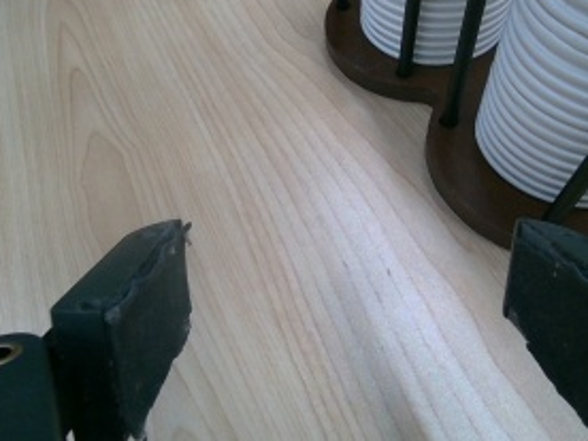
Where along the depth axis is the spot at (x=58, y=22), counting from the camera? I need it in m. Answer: 0.303 meters
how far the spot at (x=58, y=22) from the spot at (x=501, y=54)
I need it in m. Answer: 0.274 meters
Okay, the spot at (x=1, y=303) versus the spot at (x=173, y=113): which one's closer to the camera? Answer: The spot at (x=1, y=303)
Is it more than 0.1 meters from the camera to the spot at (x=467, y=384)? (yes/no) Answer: Yes
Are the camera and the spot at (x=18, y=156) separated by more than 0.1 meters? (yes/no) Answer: Yes
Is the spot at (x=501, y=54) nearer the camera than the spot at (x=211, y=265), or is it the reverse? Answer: The spot at (x=501, y=54)
